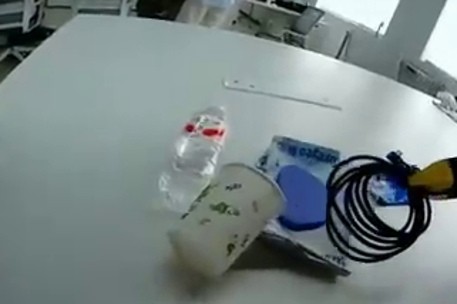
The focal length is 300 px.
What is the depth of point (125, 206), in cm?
27.3
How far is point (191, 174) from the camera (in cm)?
28.5
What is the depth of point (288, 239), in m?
0.278
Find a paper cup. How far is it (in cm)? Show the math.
Pixel: (231, 212)
Edge pixels: (183, 262), (265, 175)
Size in the image = sqrt((265 - 183)^2 + (262 - 175)^2) = 120 px
Real size: about 9.6 cm
Depth = focal length * real size / size in the image = 300 * 9.6 / 120 = 24.0 cm
